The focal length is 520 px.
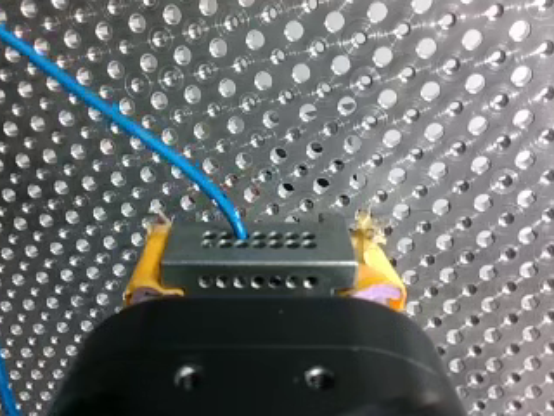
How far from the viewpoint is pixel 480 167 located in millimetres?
266

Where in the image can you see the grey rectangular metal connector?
[255, 248]

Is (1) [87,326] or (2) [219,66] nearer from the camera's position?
(2) [219,66]

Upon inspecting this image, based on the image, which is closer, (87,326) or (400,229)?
(400,229)

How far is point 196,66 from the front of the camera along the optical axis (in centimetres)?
27.4

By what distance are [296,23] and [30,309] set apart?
26.3cm

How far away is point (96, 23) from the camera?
0.278 meters

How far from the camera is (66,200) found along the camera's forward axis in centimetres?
32.0

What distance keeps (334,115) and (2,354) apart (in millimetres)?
299

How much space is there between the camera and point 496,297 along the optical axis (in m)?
0.288

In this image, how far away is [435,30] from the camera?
24.6 cm

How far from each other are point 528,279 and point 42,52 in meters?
0.291

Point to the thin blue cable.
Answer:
(108, 108)

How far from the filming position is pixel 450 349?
0.304 m

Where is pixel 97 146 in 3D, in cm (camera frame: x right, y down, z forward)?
(-10.5, -3.6, 30.4)

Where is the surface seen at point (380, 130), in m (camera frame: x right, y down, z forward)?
(0.052, -0.039, 0.267)

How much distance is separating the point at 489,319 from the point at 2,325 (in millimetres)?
325

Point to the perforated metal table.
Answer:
(454, 130)

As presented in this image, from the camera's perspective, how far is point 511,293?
285 millimetres
